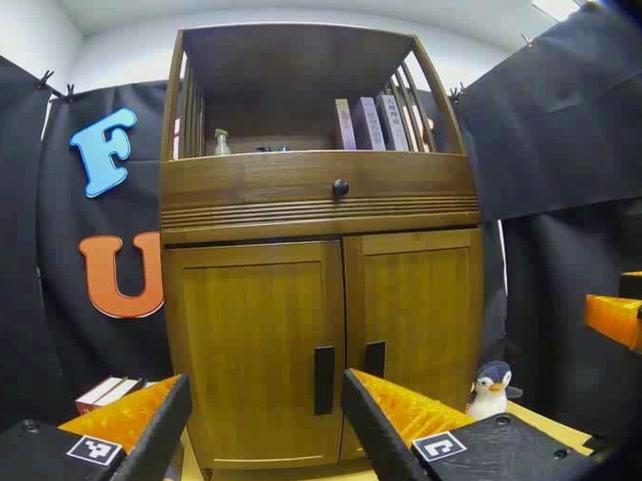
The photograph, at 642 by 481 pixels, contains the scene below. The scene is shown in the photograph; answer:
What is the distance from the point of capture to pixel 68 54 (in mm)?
876

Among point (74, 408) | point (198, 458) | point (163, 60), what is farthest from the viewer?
point (163, 60)

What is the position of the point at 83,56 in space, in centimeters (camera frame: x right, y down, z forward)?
(-125.2, -121.8, 97.4)

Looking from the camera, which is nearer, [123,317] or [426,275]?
[426,275]

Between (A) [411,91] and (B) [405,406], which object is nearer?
(B) [405,406]

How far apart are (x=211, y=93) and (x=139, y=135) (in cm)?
31.0

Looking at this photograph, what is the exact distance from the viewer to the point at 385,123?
2.300 feet

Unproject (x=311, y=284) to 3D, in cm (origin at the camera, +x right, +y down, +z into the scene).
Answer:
(-1.2, 7.1, 42.4)

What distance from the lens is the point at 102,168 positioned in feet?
2.408

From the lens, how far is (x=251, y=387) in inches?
15.67

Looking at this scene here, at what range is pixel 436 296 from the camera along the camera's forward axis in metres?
0.465

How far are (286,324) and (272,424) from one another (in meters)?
0.208

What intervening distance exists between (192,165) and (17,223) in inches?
24.53

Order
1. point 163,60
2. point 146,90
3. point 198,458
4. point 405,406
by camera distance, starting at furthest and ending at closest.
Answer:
point 163,60, point 146,90, point 198,458, point 405,406

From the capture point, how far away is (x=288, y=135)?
82.7 cm

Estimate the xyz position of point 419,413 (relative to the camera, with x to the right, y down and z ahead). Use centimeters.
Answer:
(4.3, 7.7, 9.8)

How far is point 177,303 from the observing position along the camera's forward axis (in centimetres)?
37.9

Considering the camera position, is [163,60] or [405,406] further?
[163,60]

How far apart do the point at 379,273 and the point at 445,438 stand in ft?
1.242

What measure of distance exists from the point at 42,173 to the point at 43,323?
0.532 m

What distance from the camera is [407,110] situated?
2.148 feet

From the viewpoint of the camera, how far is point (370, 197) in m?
0.452

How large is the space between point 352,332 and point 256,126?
27.10 inches
